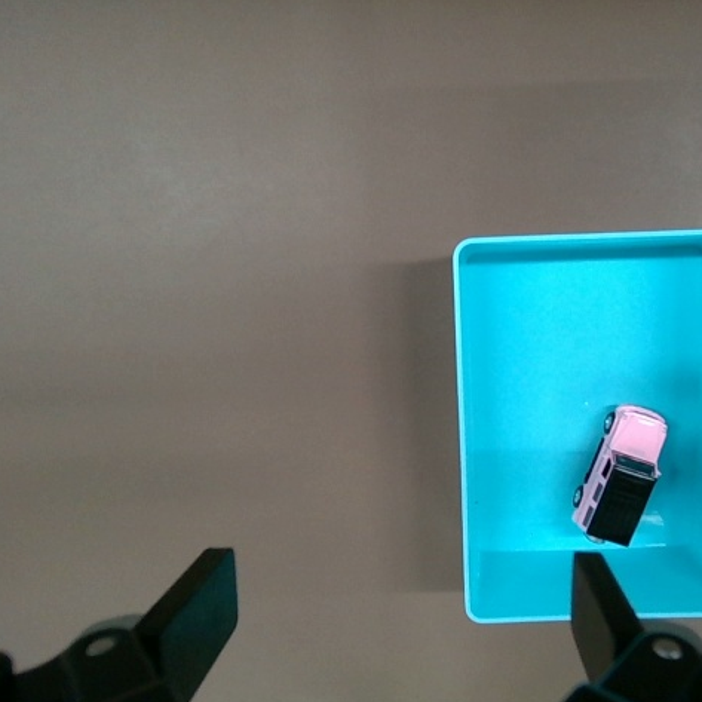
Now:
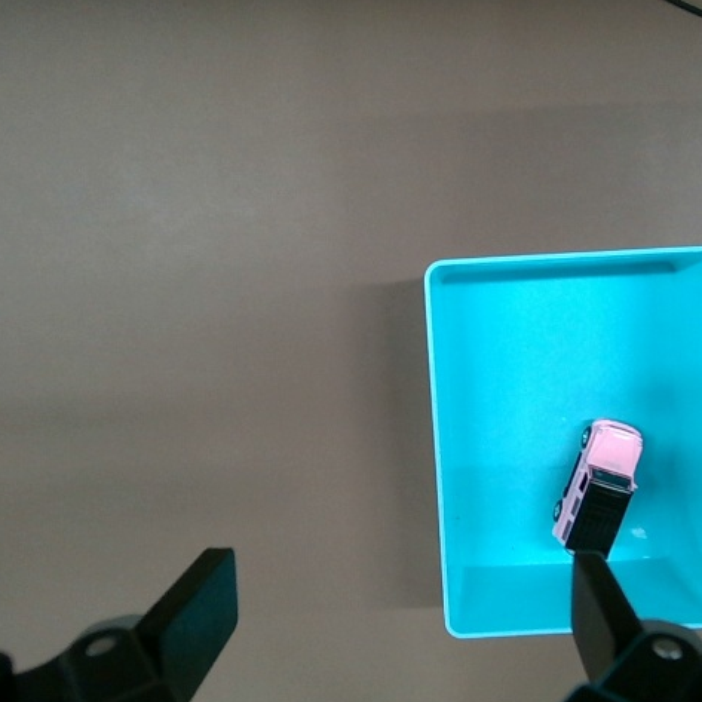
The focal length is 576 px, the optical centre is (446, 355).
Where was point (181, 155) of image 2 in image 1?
[201, 125]
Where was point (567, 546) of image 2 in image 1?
[588, 533]
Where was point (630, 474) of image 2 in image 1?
[653, 460]
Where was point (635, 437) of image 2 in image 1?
[660, 423]
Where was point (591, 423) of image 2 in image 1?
[615, 409]
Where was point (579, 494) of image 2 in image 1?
[602, 480]
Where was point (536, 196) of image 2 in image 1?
[565, 175]
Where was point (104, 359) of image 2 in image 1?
[119, 335]
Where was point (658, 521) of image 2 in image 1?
[679, 509]
